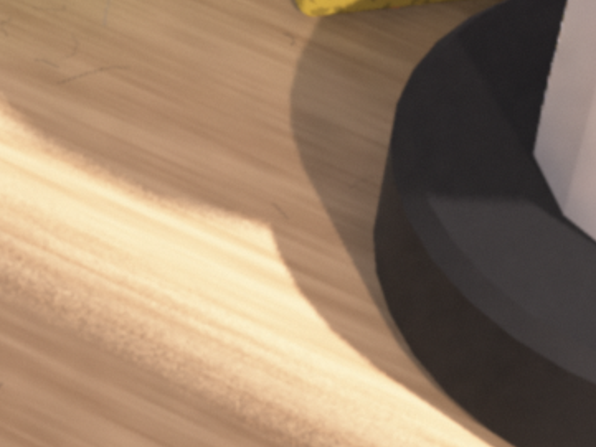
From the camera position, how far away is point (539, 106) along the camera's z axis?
1.694 ft

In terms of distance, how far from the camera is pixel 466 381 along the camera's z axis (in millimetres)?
486

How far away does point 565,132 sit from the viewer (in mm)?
486

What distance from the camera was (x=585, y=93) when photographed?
474 mm

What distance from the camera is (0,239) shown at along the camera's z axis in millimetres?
517

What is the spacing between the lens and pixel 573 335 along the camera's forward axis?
46.5cm

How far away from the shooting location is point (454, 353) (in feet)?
1.594
